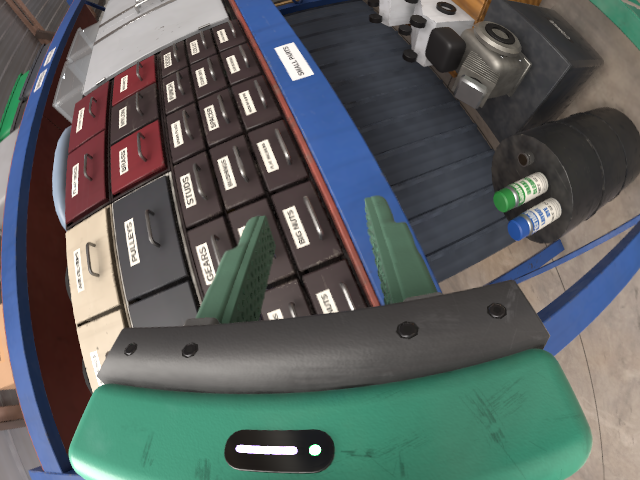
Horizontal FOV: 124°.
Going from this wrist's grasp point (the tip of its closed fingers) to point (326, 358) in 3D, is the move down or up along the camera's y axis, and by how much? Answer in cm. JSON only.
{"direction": "down", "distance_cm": 3.3}

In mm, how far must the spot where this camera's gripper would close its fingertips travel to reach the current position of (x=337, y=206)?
346

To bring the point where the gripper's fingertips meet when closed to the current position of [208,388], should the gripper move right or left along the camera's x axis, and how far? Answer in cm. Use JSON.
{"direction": "left", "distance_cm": 2.2}

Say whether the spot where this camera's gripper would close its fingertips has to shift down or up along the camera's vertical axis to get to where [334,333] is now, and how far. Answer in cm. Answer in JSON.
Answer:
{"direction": "down", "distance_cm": 2.9}

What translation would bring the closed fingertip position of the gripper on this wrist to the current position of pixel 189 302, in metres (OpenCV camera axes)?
(-0.227, 0.118, 0.324)

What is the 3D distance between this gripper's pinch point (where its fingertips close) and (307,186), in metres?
0.382

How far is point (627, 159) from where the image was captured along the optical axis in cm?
64.6

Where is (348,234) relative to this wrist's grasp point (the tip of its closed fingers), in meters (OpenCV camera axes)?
(0.048, 0.000, 0.330)

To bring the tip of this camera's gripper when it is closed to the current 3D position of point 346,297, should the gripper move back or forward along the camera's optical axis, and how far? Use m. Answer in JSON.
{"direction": "forward", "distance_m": 0.288}

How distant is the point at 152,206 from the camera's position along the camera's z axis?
1.743ft

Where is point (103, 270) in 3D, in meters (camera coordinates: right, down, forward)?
(-0.450, 0.063, 0.500)

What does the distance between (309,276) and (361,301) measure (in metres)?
0.094

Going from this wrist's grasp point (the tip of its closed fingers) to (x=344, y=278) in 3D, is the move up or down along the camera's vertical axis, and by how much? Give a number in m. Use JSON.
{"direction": "down", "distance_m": 0.071}

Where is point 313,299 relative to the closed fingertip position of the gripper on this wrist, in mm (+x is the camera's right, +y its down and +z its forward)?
(-9, 104, 318)

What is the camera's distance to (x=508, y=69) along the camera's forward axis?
2.513 feet

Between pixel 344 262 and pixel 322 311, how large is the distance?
3.45 inches

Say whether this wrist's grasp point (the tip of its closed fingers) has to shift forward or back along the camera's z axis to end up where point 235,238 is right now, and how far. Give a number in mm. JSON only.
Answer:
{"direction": "forward", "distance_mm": 353}

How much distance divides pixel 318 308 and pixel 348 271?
0.253 ft

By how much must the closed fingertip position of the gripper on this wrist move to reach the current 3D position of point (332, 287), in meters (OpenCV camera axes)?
(0.021, 0.085, 0.321)

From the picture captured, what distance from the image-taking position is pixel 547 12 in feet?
2.396
